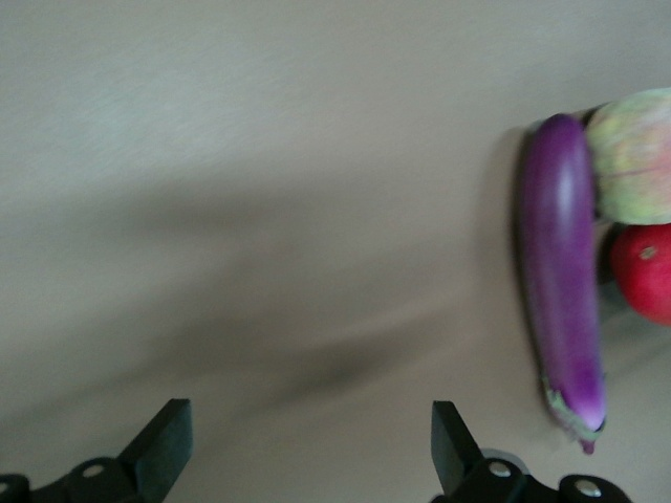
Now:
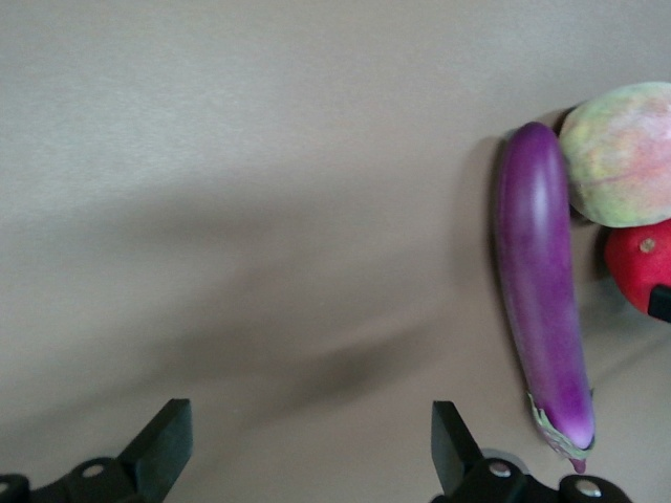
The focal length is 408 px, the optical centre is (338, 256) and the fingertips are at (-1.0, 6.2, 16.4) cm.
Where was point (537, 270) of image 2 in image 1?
[559, 257]
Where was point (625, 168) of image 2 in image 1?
[650, 162]
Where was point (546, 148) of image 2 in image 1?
[573, 139]
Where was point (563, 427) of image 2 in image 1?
[576, 408]
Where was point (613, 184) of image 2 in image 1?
[636, 178]
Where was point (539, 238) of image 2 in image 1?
[562, 226]
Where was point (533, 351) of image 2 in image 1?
[551, 335]
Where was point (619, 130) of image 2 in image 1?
[648, 125]
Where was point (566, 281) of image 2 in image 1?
[586, 269]
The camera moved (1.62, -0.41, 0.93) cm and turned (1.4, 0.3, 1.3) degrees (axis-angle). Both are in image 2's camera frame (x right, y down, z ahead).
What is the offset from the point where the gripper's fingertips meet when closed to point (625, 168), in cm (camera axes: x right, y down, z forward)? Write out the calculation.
Same point in image 1: (650, 162)
Lens distortion: small
Without the rotation = (650, 162) rotated by (-1.4, -0.3, -1.3) degrees = (643, 166)
Parallax in x = 643 - 625 = 18 px
Pixels from centre = 643 - 338 = 305 px
Depth = (focal length × move right - pixels from centre × move ahead) / parallax = (408 × 1.62 - 305 × 0.93) / 18 = (660.96 - 283.65) / 18 = 377.31 / 18 = 21.0 cm
Right of the camera ≈ 15.0 cm
Down from the camera ≈ -4.6 cm
From the fingertips = (right, down, depth) - fingertips = (15.0, -4.6, 21.0) - (-1.0, 6.2, 16.4) = (16.0, -10.8, 4.6) cm
If I closed now, would that point be between the fingertips? no
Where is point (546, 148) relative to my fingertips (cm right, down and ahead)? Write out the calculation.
Same point in image 1: (573, 139)
Lens distortion: small
Without the rotation = (573, 139) rotated by (-1.4, -0.3, -1.3) degrees = (566, 145)
Parallax in x = 566 - 546 = 20 px
Pixels from centre = 566 - 338 = 228 px
Depth = (focal length × move right - pixels from centre × move ahead) / parallax = (408 × 1.62 - 228 × 0.93) / 20 = (660.96 - 212.04) / 20 = 448.92 / 20 = 22.4 cm
Right of the camera = (x - centre x) × depth / focal length = (546 - 338) × 22.4 / 408 = 11.4 cm
Down from the camera = (y - centre y) × depth / focal length = (148 - 256) × 22.4 / 408 = -5.9 cm
From the fingertips = (right, down, depth) - fingertips = (11.4, -5.9, 22.4) - (-1.0, 6.2, 16.4) = (12.4, -12.1, 6.0) cm
If I closed now, would that point be between the fingertips? no
